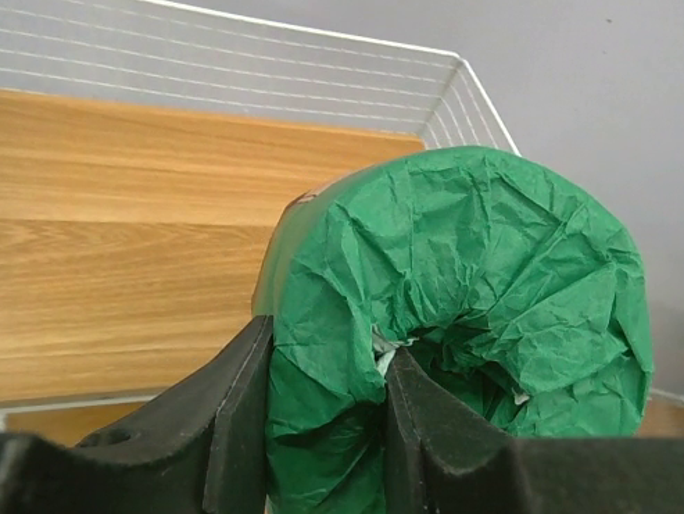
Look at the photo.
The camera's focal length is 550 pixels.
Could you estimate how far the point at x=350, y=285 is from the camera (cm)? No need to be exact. 12 cm.
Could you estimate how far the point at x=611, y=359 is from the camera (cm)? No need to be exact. 13 cm.
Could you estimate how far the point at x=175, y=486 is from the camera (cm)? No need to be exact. 7 cm.
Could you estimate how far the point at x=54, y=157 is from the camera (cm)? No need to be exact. 30 cm.
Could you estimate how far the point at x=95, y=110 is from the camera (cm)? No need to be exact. 33 cm.
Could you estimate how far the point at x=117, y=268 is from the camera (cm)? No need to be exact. 27 cm.
